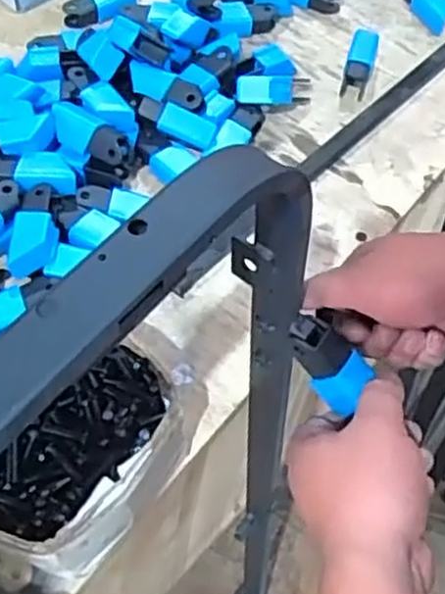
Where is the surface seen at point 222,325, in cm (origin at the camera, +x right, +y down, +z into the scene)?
(0.0, 2.2, 64.0)

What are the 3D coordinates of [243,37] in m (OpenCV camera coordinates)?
(0.024, -0.295, 0.811)

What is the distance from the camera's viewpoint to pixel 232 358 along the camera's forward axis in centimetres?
62.4

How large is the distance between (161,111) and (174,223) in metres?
0.412

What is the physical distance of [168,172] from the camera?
0.703 metres

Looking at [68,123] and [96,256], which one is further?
[68,123]

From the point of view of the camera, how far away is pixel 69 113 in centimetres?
66.9

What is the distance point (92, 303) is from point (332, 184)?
1.541ft

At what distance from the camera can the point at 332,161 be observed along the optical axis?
0.728 meters

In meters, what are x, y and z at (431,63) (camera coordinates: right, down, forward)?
(0.229, -0.256, 0.790)

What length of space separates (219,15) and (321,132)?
181 mm

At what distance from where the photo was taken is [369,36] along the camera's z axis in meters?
0.779

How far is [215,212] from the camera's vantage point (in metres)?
0.316

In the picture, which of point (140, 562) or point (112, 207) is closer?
point (112, 207)

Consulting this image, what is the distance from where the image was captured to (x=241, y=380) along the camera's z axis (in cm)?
61.4

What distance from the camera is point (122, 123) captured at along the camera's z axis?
2.231 ft

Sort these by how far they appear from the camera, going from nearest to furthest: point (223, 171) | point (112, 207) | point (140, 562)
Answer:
point (223, 171) < point (112, 207) < point (140, 562)

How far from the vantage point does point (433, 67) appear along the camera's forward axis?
2.584 ft

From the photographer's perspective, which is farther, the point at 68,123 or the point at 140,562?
the point at 140,562

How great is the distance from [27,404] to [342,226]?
18.57 inches

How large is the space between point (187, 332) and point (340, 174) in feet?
0.741

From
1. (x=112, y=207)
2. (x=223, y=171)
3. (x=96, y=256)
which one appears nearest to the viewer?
(x=96, y=256)

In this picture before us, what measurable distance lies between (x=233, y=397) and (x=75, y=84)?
33.7 cm
